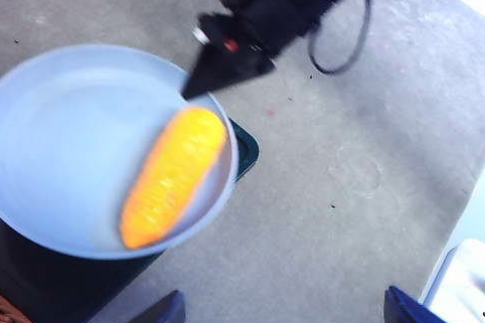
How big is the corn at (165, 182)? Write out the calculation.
Actual span ≈ 14.5 cm
Edges: (127, 245), (210, 111)
Span in the image = √((210 − 127)² + (245 − 111)²) = 158 px
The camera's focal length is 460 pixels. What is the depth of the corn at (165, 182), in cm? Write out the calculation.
Distance = focal length × actual span / span in the image = 460 × 14.5 / 158 = 42.2 cm
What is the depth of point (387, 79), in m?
0.636
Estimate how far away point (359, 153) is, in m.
0.550
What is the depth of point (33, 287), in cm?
35.9
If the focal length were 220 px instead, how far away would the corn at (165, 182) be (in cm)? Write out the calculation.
Distance = focal length × actual span / span in the image = 220 × 14.5 / 158 = 20.2 cm
